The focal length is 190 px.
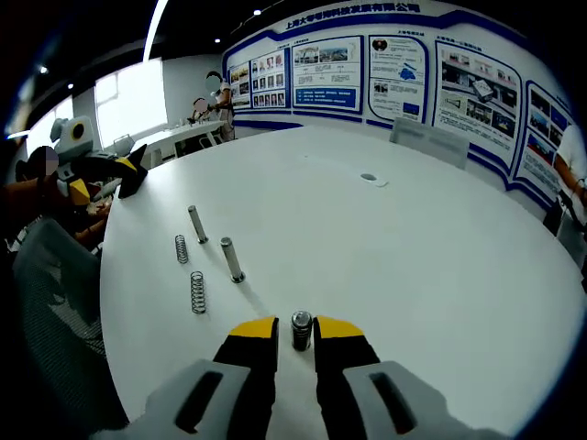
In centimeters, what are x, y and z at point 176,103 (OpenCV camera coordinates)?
(-275.3, -282.6, 310.2)

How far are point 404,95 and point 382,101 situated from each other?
28.1cm

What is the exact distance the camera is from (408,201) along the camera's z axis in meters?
0.36

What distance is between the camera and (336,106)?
2121mm

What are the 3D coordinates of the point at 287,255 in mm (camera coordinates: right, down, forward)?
(-12, 36, 244)

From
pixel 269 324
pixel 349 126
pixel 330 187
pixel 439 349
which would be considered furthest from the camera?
pixel 349 126

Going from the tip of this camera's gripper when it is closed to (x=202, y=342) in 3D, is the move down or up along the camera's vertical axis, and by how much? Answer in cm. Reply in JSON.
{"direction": "down", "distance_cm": 5.0}

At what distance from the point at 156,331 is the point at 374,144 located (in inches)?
37.19

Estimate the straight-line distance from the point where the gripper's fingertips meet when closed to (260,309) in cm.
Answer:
7.4

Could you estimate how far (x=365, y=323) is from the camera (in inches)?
6.55

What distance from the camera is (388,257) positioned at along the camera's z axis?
9.34 inches

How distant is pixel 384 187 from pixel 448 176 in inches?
14.66

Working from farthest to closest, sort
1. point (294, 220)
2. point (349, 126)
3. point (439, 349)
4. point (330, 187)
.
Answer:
point (349, 126) → point (330, 187) → point (294, 220) → point (439, 349)

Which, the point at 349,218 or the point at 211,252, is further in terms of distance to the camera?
the point at 349,218

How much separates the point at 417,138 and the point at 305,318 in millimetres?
1027

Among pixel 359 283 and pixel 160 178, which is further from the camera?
pixel 160 178

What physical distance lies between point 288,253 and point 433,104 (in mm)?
2107

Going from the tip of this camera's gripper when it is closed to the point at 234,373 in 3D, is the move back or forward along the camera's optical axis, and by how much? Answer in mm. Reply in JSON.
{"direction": "back", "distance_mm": 80}

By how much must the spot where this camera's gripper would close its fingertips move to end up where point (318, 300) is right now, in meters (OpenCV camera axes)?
(0.019, 0.015, 0.066)

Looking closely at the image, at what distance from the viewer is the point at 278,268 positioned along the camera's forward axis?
0.745 ft

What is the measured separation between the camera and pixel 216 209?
1.101 feet

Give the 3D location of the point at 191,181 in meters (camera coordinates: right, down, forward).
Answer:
(-0.283, -0.119, 0.452)

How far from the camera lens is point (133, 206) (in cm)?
36.8

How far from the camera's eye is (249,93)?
3134mm

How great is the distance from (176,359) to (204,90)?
5158 mm

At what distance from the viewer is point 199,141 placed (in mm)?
2104

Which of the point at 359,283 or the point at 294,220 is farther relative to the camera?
the point at 294,220
